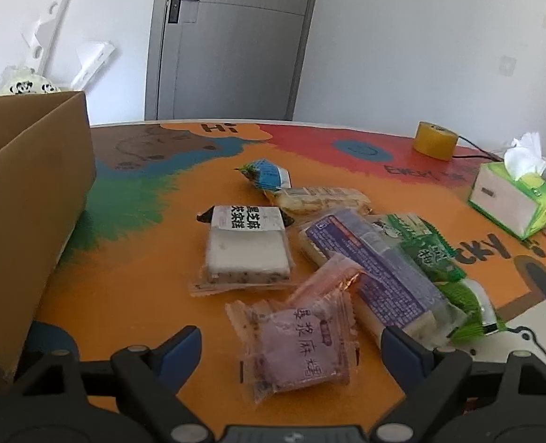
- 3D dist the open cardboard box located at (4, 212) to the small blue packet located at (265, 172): 22.8 centimetres
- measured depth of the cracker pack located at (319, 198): 29.5 centimetres
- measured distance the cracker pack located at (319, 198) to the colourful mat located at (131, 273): 16.3 centimetres
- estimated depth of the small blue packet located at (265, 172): 31.8 centimetres
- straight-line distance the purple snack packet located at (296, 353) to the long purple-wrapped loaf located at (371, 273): 8.0 centimetres
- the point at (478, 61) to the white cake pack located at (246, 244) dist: 103.1 centimetres
